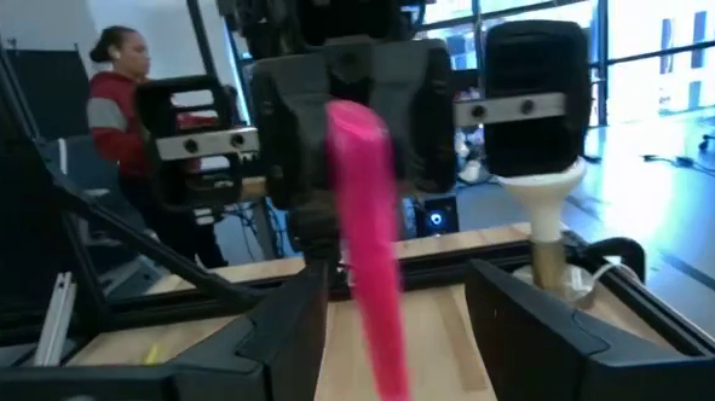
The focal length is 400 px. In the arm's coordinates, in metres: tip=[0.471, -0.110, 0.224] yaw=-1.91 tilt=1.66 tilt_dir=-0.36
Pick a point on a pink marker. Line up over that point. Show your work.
Pink marker: pixel (372, 266)
Where the gripper would land: below the picture
Offset right in the picture ≈ -0.007 m
Offset up in the picture ≈ -0.024 m (measured in the arm's xy plane; from this camera angle, the point appears above the landing spot)
Picture right, in the arm's axes = (cos(yaw), sin(yaw)) = (cos(-1.91), sin(-1.91)) = (-0.333, -0.943)
Picture up, in the arm's axes = (-sin(yaw), cos(yaw)) = (0.943, -0.333)
Move = offset right × picture right + offset up × picture up = -0.007 × (-0.333, -0.943) + (-0.024) × (0.943, -0.333) = (-0.020, 0.015) m
Target = tip + move = (0.471, -0.110) + (-0.020, 0.015) = (0.451, -0.095) m
Length of the move = √((-0.020)² + 0.015²) = 0.025 m
Lined up to begin with (within 0.02 m)? 0.025 ≥ 0.02, so no
